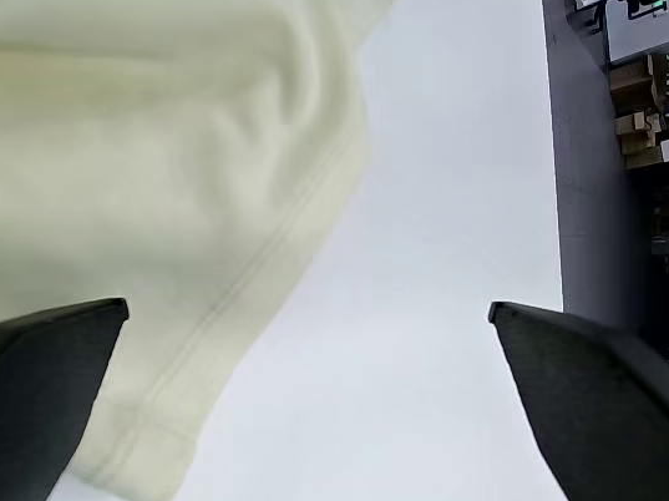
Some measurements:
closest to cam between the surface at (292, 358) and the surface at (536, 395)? The surface at (536, 395) is nearer.
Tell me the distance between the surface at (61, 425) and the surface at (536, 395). The distance is about 9.7 centimeters.
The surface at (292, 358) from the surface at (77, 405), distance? Roughly 10.0 centimeters in a straight line.
